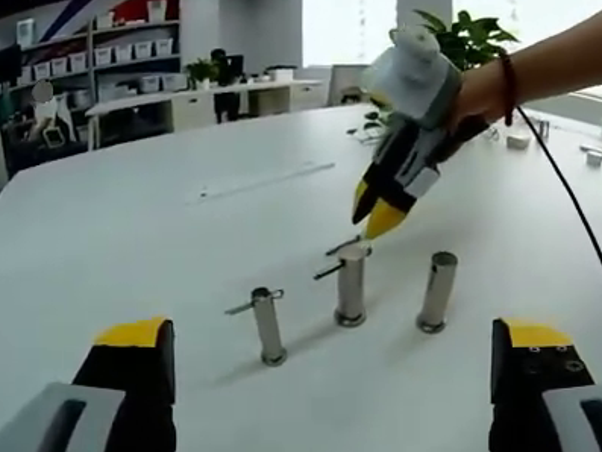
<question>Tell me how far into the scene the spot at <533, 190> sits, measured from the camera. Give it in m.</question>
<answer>0.456 meters.</answer>
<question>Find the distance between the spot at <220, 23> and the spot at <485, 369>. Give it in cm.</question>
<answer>610.0 centimeters.</answer>
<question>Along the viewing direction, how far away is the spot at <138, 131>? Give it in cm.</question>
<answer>353.7 centimeters.</answer>
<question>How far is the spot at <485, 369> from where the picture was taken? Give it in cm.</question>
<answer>18.9 centimeters.</answer>
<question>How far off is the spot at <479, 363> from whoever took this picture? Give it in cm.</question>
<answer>19.5 centimeters.</answer>
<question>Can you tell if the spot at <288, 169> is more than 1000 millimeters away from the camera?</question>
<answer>No.</answer>
